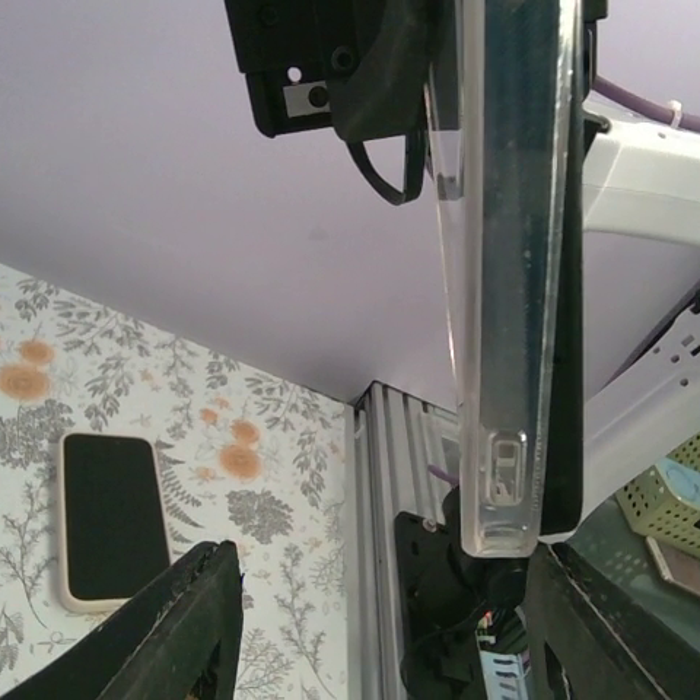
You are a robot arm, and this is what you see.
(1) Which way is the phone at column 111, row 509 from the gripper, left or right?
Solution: left
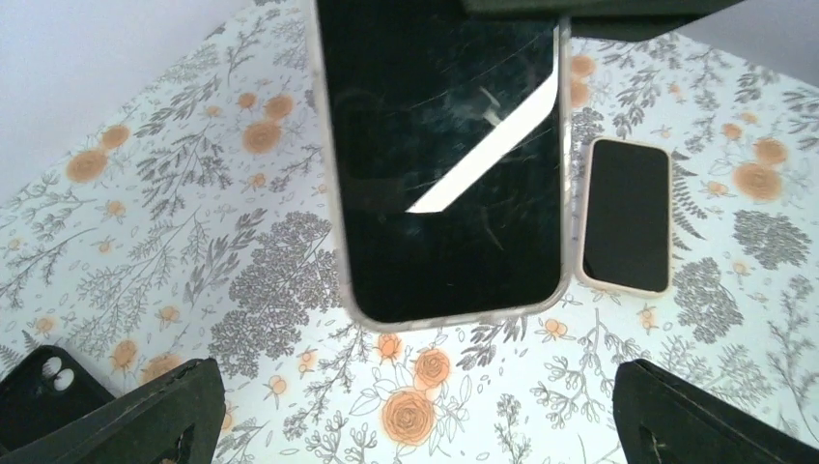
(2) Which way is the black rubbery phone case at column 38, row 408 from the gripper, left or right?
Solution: left
